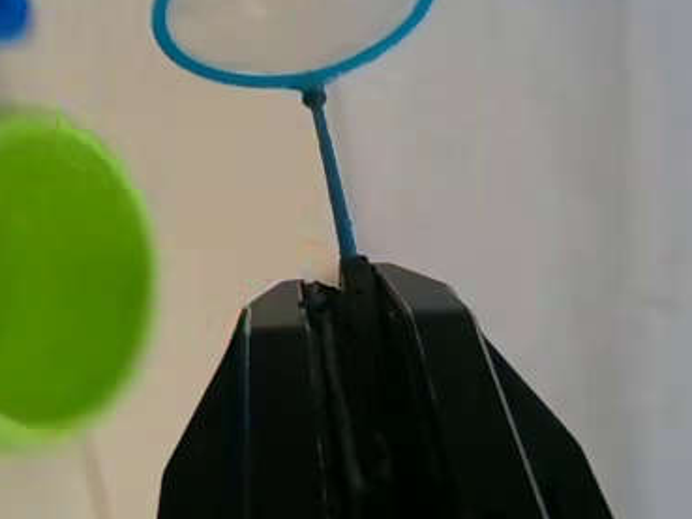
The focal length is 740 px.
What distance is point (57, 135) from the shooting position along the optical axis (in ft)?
0.777

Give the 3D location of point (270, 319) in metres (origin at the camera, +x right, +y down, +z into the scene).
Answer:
(-0.008, 0.006, 0.077)

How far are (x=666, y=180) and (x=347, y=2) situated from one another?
0.506 m

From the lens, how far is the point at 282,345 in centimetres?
7.2

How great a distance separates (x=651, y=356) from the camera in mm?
652

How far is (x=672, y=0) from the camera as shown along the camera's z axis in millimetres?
586

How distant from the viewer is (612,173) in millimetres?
661

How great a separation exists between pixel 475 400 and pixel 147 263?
8.32 inches

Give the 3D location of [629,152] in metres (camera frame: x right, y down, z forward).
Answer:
(0.233, -0.089, 0.622)

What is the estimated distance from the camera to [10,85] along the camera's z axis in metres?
0.307

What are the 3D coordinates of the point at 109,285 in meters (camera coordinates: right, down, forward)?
(-0.086, 0.009, 0.259)

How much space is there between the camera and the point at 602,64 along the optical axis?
65.6 cm

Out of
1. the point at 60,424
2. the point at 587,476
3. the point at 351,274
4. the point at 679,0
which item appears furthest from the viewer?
the point at 679,0

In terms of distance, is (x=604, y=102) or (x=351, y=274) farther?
(x=604, y=102)

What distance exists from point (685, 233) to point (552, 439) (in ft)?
2.004

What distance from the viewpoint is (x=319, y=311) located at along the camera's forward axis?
0.081 meters

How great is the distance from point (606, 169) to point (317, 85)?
54.3cm

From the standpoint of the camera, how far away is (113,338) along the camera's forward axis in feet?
0.832

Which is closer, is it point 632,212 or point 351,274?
point 351,274

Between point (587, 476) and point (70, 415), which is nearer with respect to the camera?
point (587, 476)

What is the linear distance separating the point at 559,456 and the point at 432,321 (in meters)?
0.017

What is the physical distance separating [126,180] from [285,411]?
208 mm

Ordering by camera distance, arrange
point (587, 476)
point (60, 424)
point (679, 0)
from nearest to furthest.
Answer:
point (587, 476) → point (60, 424) → point (679, 0)
